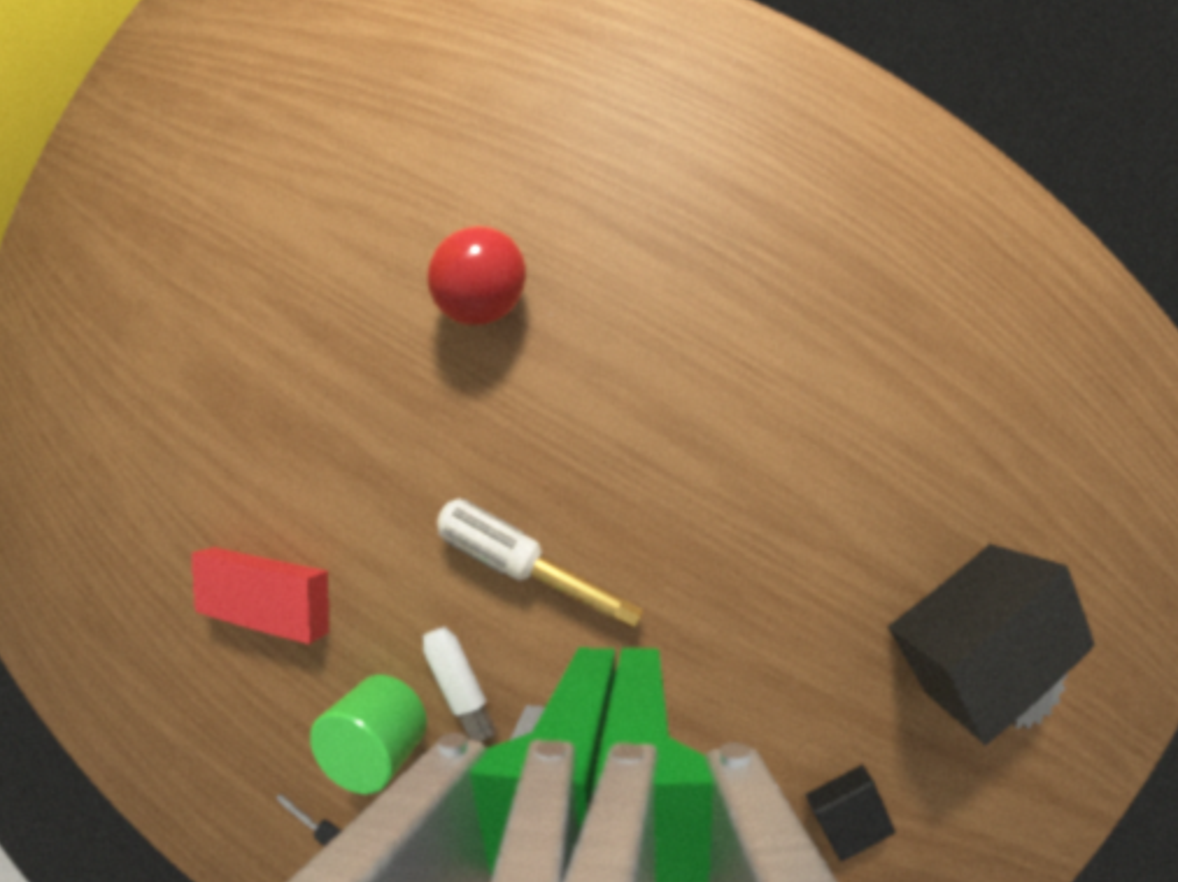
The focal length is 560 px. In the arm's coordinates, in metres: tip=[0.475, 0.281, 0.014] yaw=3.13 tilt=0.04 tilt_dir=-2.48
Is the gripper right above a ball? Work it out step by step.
Ball: pixel (476, 275)
Where the gripper would land: (632, 583)
Error right in the image: about -0.056 m
Error up in the image: about 0.120 m
Image right, in the arm's axes = (cos(yaw), sin(yaw)) = (cos(3.13), sin(3.13)) = (-1.000, 0.012)
Image up, in the arm's axes = (-sin(yaw), cos(yaw)) = (-0.012, -1.000)
Move = error right * image right + error up * image up = -0.056 * (-1.000, 0.012) + 0.120 * (-0.012, -1.000) = (0.055, -0.121) m
Goal = tip + move = (0.475, 0.281) + (0.055, -0.121) = (0.530, 0.160) m
Length of the move = sqrt(0.055^2 + (-0.121)^2) = 0.133 m
Lined up (within 0.02 m)? 0.133 >= 0.02, so no
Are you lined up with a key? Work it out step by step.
Key: pixel (320, 829)
Where the gripper would land: (632, 583)
Error right in the image: about -0.184 m
Error up in the image: about -0.153 m
Image right, in the arm's axes = (cos(yaw), sin(yaw)) = (cos(3.13), sin(3.13)) = (-1.000, 0.012)
Image up, in the arm's axes = (-sin(yaw), cos(yaw)) = (-0.012, -1.000)
Move = error right * image right + error up * image up = -0.184 * (-1.000, 0.012) + (-0.153) * (-0.012, -1.000) = (0.186, 0.151) m
Goal = tip + move = (0.475, 0.281) + (0.186, 0.151) = (0.661, 0.432) m
Length of the move = sqrt(0.186^2 + 0.151^2) = 0.240 m
Lined up (within 0.02 m)? 0.240 >= 0.02, so no
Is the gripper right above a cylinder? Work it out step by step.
Cylinder: pixel (368, 734)
Where the gripper would land: (632, 583)
Error right in the image: about -0.106 m
Error up in the image: about -0.055 m
Image right, in the arm's axes = (cos(yaw), sin(yaw)) = (cos(3.13), sin(3.13)) = (-1.000, 0.012)
Image up, in the arm's axes = (-sin(yaw), cos(yaw)) = (-0.012, -1.000)
Move = error right * image right + error up * image up = -0.106 * (-1.000, 0.012) + (-0.055) * (-0.012, -1.000) = (0.107, 0.054) m
Goal = tip + move = (0.475, 0.281) + (0.107, 0.054) = (0.582, 0.335) m
Length of the move = sqrt(0.107^2 + 0.054^2) = 0.120 m
Lined up (within 0.02 m)? 0.120 >= 0.02, so no
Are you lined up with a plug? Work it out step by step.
Plug: pixel (459, 683)
Where the gripper would land: (632, 583)
Error right in the image: about -0.077 m
Error up in the image: about -0.043 m
Image right, in the arm's axes = (cos(yaw), sin(yaw)) = (cos(3.13), sin(3.13)) = (-1.000, 0.012)
Image up, in the arm's axes = (-sin(yaw), cos(yaw)) = (-0.012, -1.000)
Move = error right * image right + error up * image up = -0.077 * (-1.000, 0.012) + (-0.043) * (-0.012, -1.000) = (0.078, 0.042) m
Goal = tip + move = (0.475, 0.281) + (0.078, 0.042) = (0.553, 0.323) m
Length of the move = sqrt(0.078^2 + 0.042^2) = 0.089 m
Lined up (within 0.02 m)? 0.089 >= 0.02, so no
